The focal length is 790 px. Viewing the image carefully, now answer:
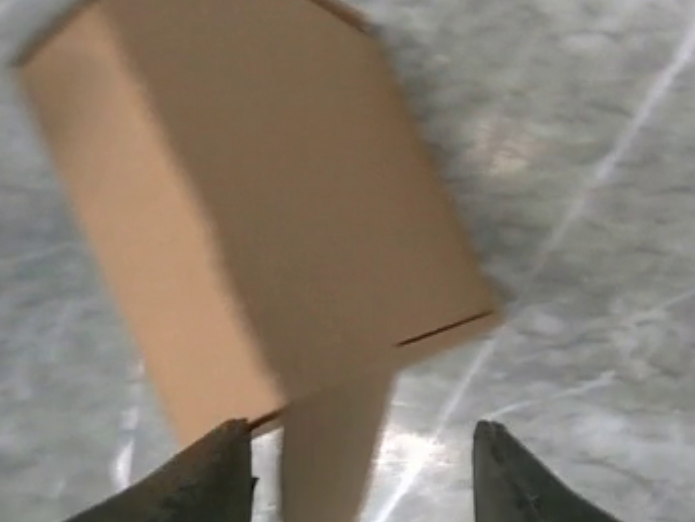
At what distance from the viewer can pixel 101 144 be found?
0.19 metres

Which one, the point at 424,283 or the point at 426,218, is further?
the point at 426,218

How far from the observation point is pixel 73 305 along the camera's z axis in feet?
1.06

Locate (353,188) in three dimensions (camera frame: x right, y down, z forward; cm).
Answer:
(0.2, -1.7, 19.4)

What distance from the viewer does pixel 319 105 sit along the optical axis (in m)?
0.20

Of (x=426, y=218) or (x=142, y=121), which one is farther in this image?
(x=426, y=218)

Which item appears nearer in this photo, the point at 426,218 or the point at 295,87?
the point at 295,87

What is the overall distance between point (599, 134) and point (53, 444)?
245 mm

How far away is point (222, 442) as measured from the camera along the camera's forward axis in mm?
129

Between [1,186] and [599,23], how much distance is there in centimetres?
24.0

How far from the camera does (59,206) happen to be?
325 mm

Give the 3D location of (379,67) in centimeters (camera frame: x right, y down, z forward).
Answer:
(1.1, -6.2, 26.3)

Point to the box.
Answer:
(242,168)

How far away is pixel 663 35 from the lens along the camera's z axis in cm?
24.7

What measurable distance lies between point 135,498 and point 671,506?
20.0 cm

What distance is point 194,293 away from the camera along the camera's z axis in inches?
7.12

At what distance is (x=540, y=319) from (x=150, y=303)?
13.0 centimetres

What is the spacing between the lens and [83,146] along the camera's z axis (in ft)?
0.65
